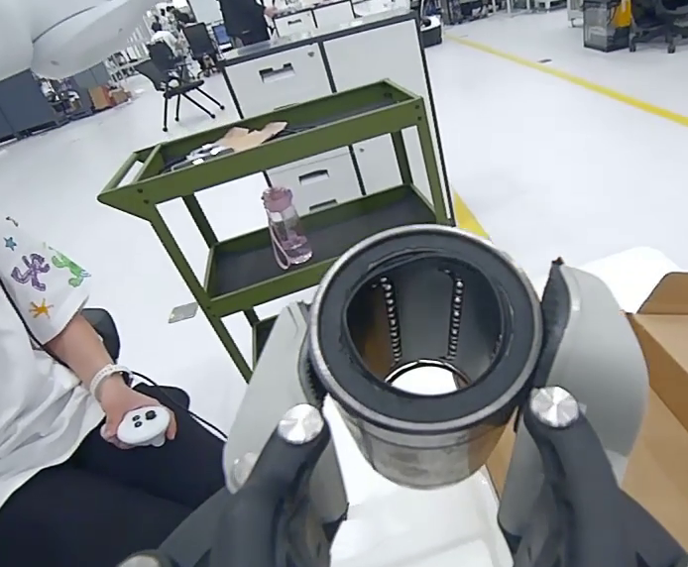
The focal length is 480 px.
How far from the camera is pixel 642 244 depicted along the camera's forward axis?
5.074ft

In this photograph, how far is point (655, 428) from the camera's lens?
1.359 feet

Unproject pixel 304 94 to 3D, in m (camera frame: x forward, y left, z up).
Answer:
(1.771, 0.139, 0.670)

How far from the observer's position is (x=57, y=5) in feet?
1.505

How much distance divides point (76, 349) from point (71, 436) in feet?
0.441

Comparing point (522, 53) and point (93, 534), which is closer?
point (93, 534)

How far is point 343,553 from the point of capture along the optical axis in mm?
451

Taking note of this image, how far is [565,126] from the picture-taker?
2.651 metres

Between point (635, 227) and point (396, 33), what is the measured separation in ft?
3.720

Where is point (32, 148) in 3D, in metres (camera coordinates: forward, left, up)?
(5.697, 3.268, 1.425)

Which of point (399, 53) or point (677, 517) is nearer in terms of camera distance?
point (677, 517)

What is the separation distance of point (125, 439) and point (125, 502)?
0.087m

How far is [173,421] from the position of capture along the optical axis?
0.738m

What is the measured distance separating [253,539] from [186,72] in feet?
18.407

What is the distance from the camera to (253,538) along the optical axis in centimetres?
7.1

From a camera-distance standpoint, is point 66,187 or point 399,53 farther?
point 66,187

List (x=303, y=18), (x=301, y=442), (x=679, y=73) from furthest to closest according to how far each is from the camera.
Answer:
(x=303, y=18) > (x=679, y=73) > (x=301, y=442)

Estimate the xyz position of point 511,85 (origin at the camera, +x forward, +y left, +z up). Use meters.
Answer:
(3.600, -1.283, 1.571)

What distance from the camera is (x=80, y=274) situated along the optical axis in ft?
2.922

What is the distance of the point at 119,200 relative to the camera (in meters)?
1.068

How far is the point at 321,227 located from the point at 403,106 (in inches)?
19.98

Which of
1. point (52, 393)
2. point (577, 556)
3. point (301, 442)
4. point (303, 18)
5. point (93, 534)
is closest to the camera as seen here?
point (577, 556)

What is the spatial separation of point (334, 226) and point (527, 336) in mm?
1351
